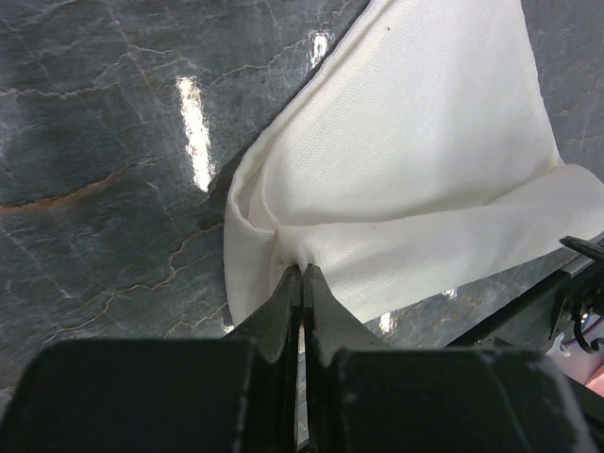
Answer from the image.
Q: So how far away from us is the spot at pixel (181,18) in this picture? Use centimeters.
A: 10.7 centimeters.
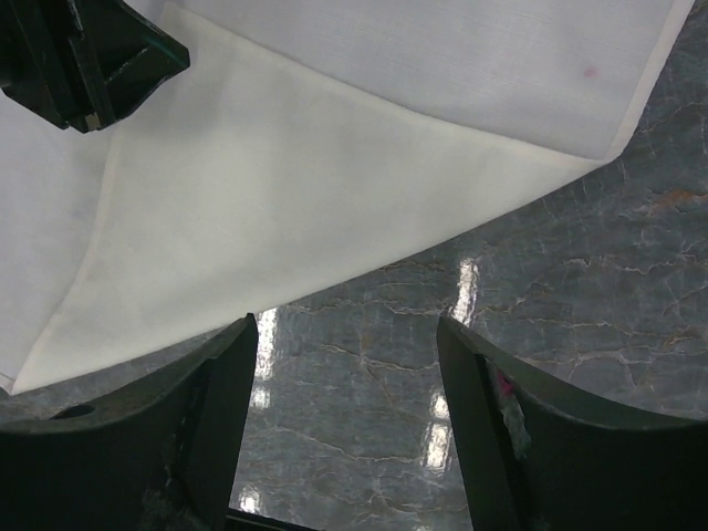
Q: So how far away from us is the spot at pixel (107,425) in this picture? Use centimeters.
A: 6.2 centimeters.
